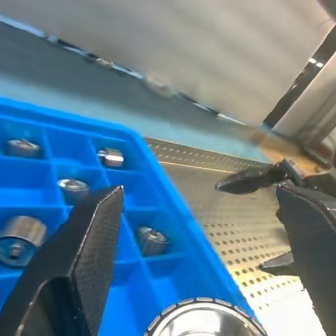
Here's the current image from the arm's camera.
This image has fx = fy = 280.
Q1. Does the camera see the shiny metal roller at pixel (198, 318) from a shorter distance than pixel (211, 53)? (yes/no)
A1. Yes

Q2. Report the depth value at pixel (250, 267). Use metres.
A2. About 0.357 metres

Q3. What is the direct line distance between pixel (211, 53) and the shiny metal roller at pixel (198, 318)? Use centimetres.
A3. About 76.7 centimetres

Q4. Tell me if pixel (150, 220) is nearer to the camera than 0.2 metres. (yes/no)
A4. No

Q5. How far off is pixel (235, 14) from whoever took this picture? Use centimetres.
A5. About 69.4 centimetres

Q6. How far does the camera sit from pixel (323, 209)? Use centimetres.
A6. About 7.8 centimetres

